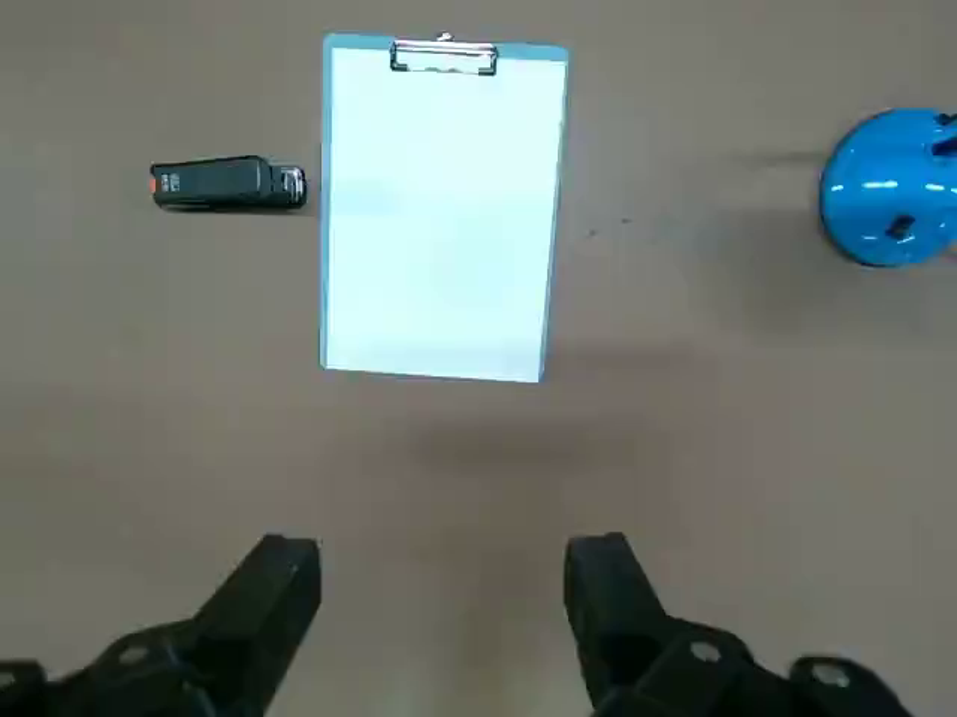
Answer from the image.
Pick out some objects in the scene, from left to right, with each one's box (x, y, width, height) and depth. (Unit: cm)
1. blue clipboard: [319, 34, 249, 348], 53.2 cm
2. blue round device: [821, 109, 136, 157], 49.3 cm

